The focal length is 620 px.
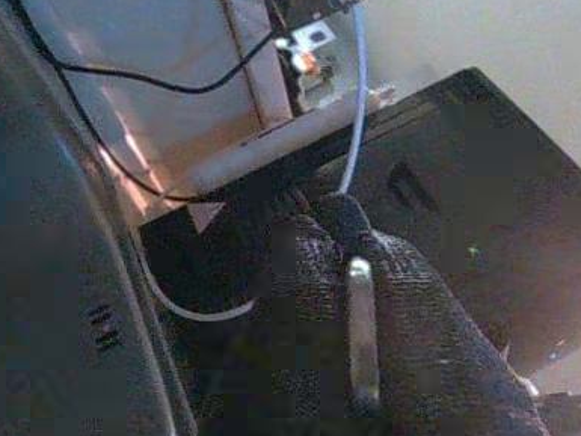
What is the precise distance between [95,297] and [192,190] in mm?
177

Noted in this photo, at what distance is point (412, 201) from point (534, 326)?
16.0cm

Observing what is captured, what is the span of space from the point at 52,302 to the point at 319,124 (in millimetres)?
321

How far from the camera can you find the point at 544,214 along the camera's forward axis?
57.0cm

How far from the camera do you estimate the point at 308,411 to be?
6.4cm

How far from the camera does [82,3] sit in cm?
56.5

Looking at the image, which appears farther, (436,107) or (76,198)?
(436,107)

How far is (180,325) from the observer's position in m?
0.583

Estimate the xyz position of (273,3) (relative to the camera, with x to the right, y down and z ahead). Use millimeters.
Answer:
(-18, -229, 643)

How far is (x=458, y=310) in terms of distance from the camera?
0.075m

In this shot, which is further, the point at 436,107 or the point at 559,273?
the point at 436,107

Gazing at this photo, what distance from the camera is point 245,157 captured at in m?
0.648

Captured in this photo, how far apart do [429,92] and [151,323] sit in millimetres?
383

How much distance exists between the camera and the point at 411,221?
594 millimetres

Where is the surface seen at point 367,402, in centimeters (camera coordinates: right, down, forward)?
(0.8, 2.0, 6.6)

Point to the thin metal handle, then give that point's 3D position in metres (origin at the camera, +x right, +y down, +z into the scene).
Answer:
[361, 328], at (0.008, 0.013, 0.071)

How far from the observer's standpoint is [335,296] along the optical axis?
0.075m
